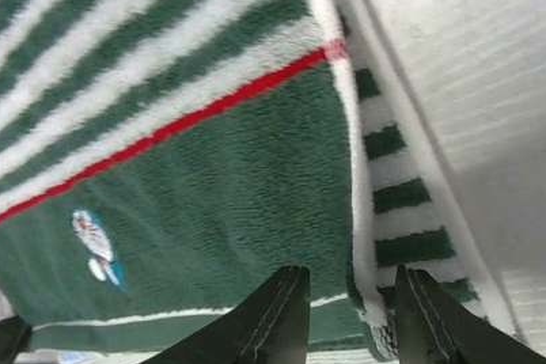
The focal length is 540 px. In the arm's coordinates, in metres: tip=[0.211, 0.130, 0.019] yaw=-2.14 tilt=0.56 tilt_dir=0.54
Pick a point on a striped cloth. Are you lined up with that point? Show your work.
Striped cloth: pixel (146, 103)
Going straight down, the gripper lands at: (365, 245)
Offset right in the picture ~ -0.084 m
Offset up in the picture ~ 0.024 m
Picture right, in the arm's axes = (cos(yaw), sin(yaw)) = (cos(-2.14), sin(-2.14)) = (-0.539, -0.842)
Picture up, in the arm's axes = (-sin(yaw), cos(yaw)) = (0.842, -0.539)
Move = offset right * picture right + offset up * picture up = -0.084 * (-0.539, -0.842) + 0.024 * (0.842, -0.539) = (0.065, 0.058) m
Target = tip + move = (0.211, 0.130) + (0.065, 0.058) = (0.276, 0.188) m
Length of the move = sqrt(0.065**2 + 0.058**2) = 0.087 m
Lined up (within 0.02 m)? 0.087 >= 0.02, so no
